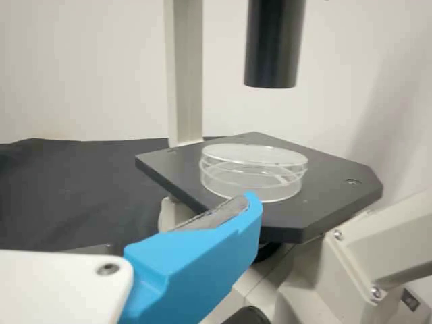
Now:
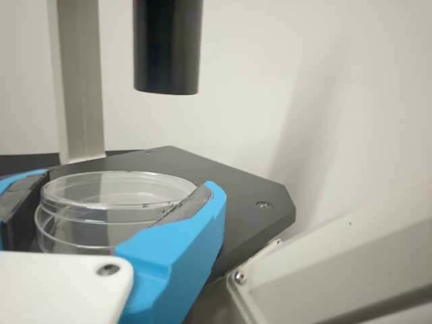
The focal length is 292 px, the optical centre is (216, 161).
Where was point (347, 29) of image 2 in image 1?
[427, 37]
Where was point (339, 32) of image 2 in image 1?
[419, 40]
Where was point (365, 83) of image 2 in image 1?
out of view
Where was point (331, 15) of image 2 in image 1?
[411, 24]
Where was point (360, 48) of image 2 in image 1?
out of view
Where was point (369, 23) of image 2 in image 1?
out of view
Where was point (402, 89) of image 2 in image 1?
out of view
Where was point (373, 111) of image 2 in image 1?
out of view
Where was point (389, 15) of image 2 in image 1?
out of view
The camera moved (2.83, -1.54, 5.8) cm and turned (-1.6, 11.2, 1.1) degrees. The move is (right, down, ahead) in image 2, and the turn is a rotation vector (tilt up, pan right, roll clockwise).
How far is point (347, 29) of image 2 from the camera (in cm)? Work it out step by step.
In image 1: (427, 37)
Lens distortion: small
Without the rotation = (427, 37) rotated by (1.6, -11.2, -1.1) degrees = (350, 38)
Parallax in y = 38 − 29 = 9 px, too small to triangulate
Depth by eye ≈ 29.2 cm
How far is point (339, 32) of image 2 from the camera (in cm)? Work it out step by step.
In image 1: (419, 40)
Lens distortion: small
Without the rotation = (419, 40) rotated by (1.6, -11.2, -1.1) degrees = (343, 41)
Parallax in y = 41 − 32 = 9 px, too small to triangulate
Depth by eye ≈ 29.9 cm
